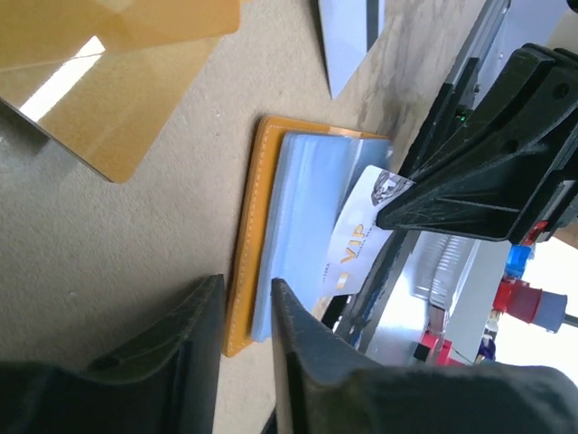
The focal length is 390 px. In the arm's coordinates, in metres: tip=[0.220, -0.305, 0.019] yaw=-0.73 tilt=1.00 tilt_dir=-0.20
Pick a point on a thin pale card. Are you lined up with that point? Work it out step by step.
Thin pale card: pixel (358, 240)
Going straight down, the gripper lands at: (221, 274)
Offset right in the picture ≈ 0.110 m
Offset up in the picture ≈ -0.024 m (measured parallel to the ground, though from here the point appears above the landing spot)
Picture right, in the arm's axes = (cos(yaw), sin(yaw)) = (cos(-0.73), sin(-0.73)) = (0.745, -0.667)
Picture up, in the arm's axes = (-sin(yaw), cos(yaw)) = (0.667, 0.745)
Move = offset right × picture right + offset up × picture up = 0.110 × (0.745, -0.667) + (-0.024) × (0.667, 0.745) = (0.066, -0.091) m
Goal = tip + move = (0.220, -0.305) + (0.066, -0.091) = (0.286, -0.396) m
Length of the move = √(0.066² + (-0.091)²) = 0.112 m
Lined up (within 0.02 m)? 0.112 ≥ 0.02, so no
